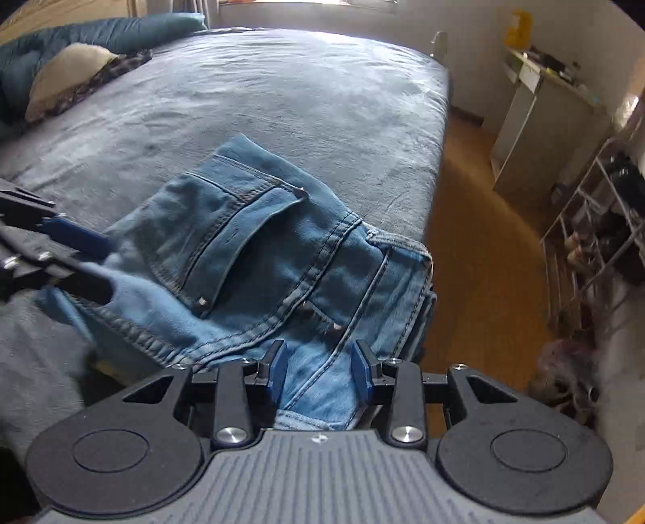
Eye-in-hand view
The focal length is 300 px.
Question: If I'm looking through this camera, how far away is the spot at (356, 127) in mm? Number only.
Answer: 509

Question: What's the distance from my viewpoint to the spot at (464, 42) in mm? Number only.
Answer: 1174

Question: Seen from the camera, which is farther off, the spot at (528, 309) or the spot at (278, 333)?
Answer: spot at (528, 309)

